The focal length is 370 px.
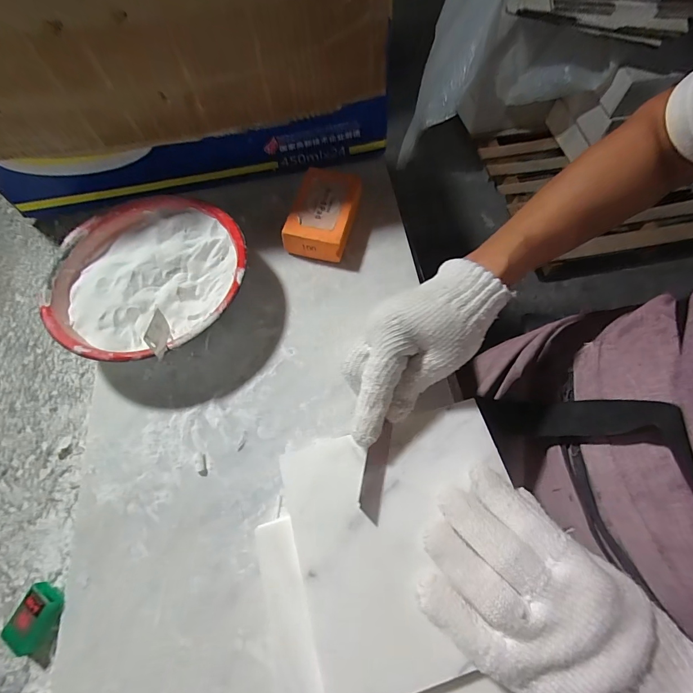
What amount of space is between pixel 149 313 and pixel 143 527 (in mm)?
172

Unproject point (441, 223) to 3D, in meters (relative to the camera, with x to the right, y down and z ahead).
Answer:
(0.422, -0.542, 1.639)

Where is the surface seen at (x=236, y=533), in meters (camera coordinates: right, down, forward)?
(-0.080, 0.138, 0.278)

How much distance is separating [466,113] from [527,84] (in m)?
0.190

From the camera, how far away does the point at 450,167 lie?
4.647 ft

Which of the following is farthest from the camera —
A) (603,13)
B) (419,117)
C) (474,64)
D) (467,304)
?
(419,117)

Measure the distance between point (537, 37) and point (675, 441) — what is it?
131.1cm

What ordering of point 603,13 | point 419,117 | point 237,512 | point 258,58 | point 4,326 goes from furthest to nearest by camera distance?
point 419,117, point 603,13, point 4,326, point 258,58, point 237,512

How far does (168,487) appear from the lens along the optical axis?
0.295 meters

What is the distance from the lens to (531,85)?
1.145 meters

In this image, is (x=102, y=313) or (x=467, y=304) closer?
(x=467, y=304)

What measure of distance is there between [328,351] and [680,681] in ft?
0.973

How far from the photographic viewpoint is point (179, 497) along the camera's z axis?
29.1 cm

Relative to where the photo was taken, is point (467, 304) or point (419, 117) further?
point (419, 117)

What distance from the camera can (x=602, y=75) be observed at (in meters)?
1.025

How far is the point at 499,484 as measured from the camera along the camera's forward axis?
9.24 inches

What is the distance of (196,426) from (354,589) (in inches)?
6.91

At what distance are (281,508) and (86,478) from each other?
0.516 feet

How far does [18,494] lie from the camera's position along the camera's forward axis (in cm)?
30.9

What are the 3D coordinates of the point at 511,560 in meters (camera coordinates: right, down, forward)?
(0.092, 0.119, 0.203)

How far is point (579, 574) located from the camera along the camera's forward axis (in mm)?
196

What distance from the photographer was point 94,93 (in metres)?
0.322

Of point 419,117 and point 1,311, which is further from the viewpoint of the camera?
point 419,117
